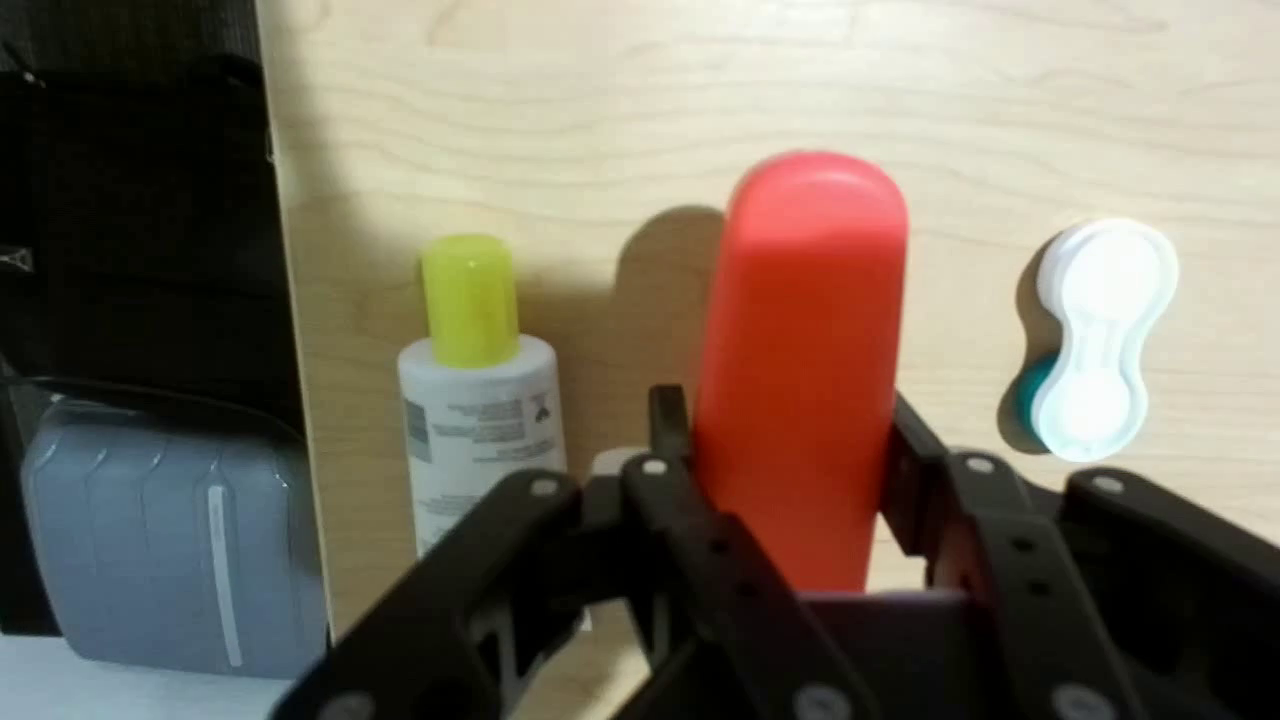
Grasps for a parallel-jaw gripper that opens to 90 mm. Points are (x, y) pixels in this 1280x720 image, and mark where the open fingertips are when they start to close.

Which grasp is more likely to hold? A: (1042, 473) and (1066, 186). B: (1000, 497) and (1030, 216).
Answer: A

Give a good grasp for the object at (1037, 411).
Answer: [[993, 337], [1176, 335]]

